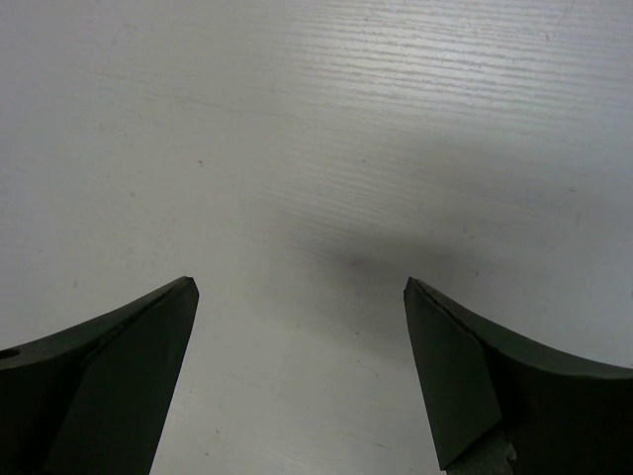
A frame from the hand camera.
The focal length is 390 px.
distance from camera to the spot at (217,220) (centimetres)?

28.4 centimetres

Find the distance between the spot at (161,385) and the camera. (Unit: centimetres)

11.7 centimetres

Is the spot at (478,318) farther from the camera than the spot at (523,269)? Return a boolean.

false

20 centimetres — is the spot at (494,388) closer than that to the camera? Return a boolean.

true

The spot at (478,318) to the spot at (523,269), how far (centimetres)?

14.9 centimetres

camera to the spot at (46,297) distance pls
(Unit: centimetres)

37.5 centimetres

